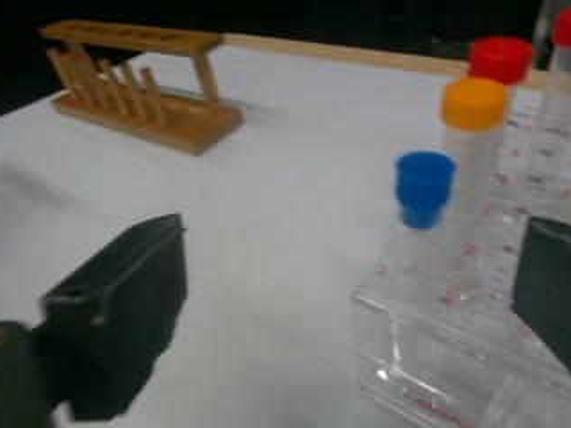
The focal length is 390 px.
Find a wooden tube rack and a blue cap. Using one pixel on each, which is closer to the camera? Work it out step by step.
Wooden tube rack: at (181, 122), depth ≈ 37.1 cm
Blue cap: at (425, 166), depth ≈ 10.8 cm
Compare the depths: 10.8 < 37.1
Answer: blue cap
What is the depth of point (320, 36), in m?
1.522
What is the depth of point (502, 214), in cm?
15.8
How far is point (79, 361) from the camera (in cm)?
6.1
